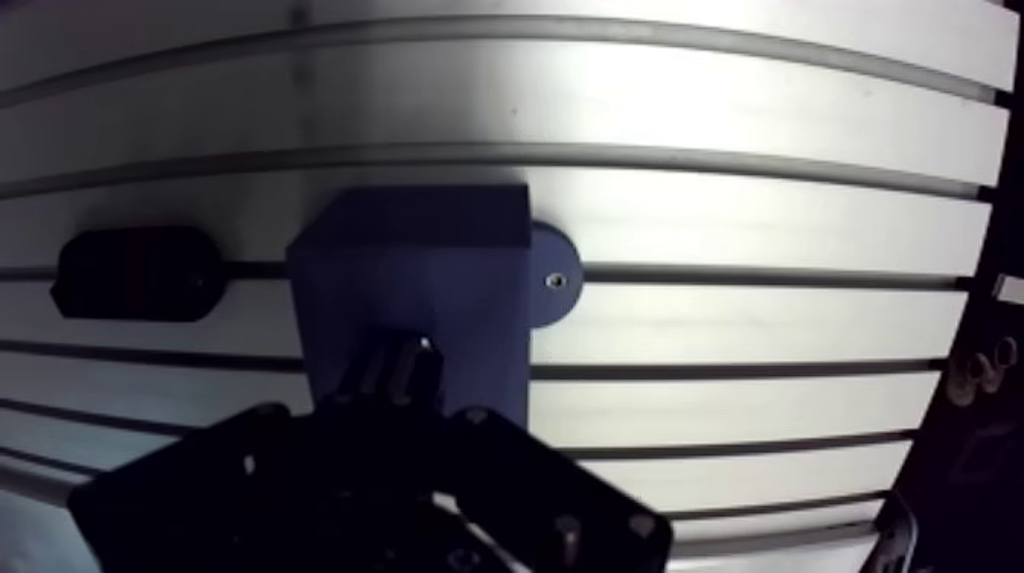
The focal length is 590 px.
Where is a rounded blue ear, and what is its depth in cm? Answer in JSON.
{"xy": [556, 265], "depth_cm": 23.4}
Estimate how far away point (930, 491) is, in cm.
162.3
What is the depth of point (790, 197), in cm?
22.5
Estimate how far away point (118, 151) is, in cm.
22.0
